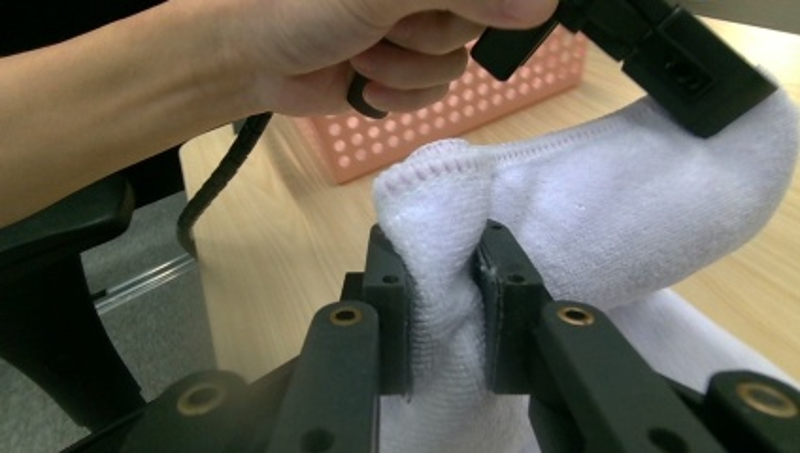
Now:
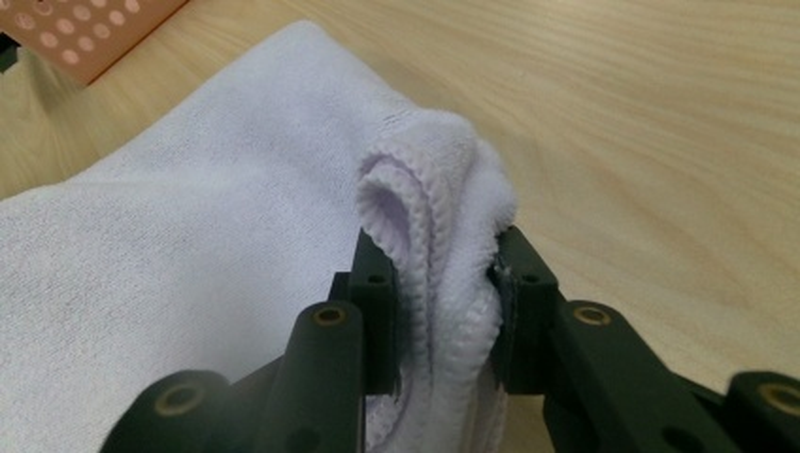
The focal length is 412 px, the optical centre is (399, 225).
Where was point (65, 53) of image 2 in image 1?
[341, 158]
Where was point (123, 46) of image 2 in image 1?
[383, 162]
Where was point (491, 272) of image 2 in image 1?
on the gripper
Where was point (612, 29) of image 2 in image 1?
out of view
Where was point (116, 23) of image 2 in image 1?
[389, 145]
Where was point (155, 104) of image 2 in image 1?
hidden
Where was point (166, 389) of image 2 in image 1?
on the gripper
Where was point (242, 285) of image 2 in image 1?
out of view
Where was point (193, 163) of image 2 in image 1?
hidden
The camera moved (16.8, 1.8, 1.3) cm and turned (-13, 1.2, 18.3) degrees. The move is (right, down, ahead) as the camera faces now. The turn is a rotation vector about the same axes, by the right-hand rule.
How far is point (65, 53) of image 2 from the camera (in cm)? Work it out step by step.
Match in image 1: (341, 158)
Lens distortion: small
Without the rotation = (341, 158) rotated by (13, -1.2, -18.3) degrees = (294, 83)
Disparity in x = 294 - 65 = 229 px
Pixels from centre = 294 - 399 = -105 px
Depth = (focal length · move right - pixels from centre · move ahead) / disparity = (412 · 16.8 - (-105) · 1.3) / 229 = (6921.6 - (-136.5)) / 229 = 7058.1 / 229 = 30.8 cm
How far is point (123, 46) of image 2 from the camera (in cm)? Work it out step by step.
Match in image 1: (383, 162)
Lens distortion: small
Without the rotation = (383, 162) rotated by (13, -1.2, -18.3) degrees = (338, 73)
Disparity in x = 338 - 123 = 215 px
Pixels from centre = 338 - 399 = -61 px
Depth = (focal length · move right - pixels from centre · move ahead) / disparity = (412 · 16.8 - (-61) · 1.3) / 215 = (6921.6 - (-79.3)) / 215 = 7000.9 / 215 = 32.6 cm
